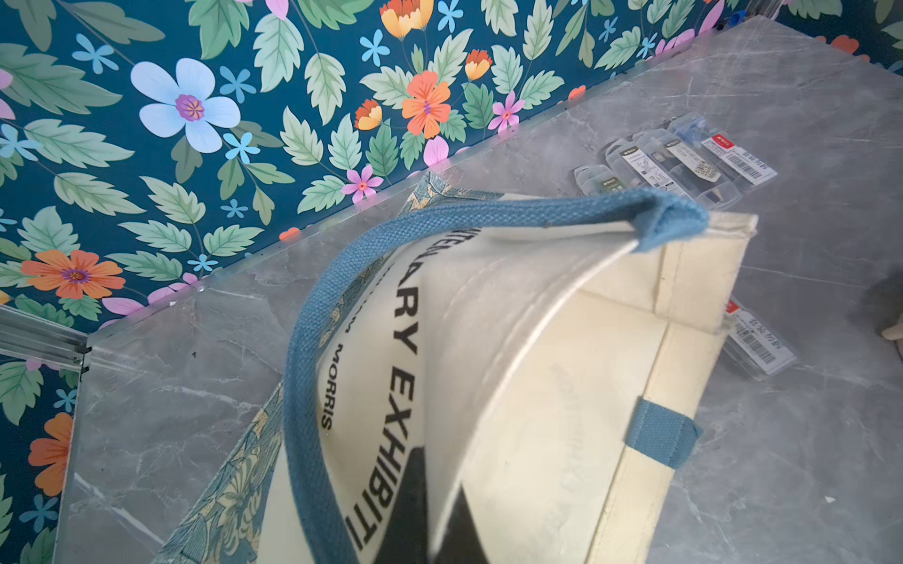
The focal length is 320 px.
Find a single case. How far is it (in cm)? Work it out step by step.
Position in the image: (755, 336)
Opposite edges: (734, 362), (766, 325)
Size in the image = √((766 − 734)² + (362 − 325)²) = 49 px
Physical size ≈ 4.9 cm
Distance = focal length × physical size / size in the image = 320 × 4.9 / 49 = 32.0 cm
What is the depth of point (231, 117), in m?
0.350
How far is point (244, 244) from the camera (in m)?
0.465
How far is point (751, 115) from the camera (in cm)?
42.7
